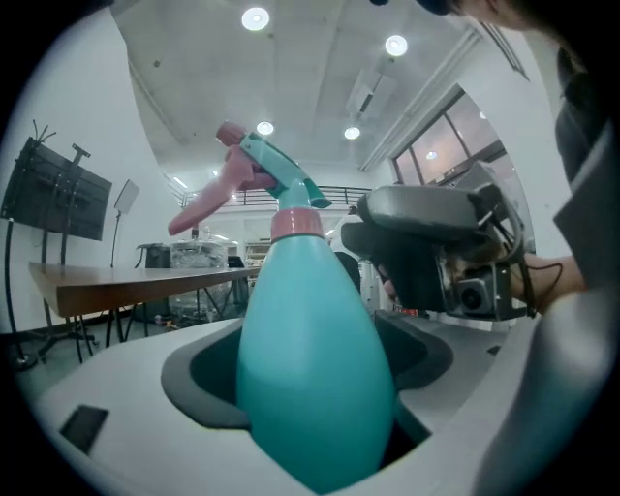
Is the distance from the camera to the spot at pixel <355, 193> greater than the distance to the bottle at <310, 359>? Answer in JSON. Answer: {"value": true}
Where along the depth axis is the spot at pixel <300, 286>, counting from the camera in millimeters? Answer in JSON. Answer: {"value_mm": 62}
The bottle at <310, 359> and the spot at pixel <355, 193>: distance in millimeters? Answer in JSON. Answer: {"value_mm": 5508}
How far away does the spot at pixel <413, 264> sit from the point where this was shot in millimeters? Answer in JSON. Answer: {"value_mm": 102}
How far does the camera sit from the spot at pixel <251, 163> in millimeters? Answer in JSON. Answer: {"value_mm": 145}
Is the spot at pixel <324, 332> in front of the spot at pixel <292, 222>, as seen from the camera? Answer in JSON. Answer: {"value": true}
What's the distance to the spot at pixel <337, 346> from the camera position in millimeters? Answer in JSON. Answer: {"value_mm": 47}
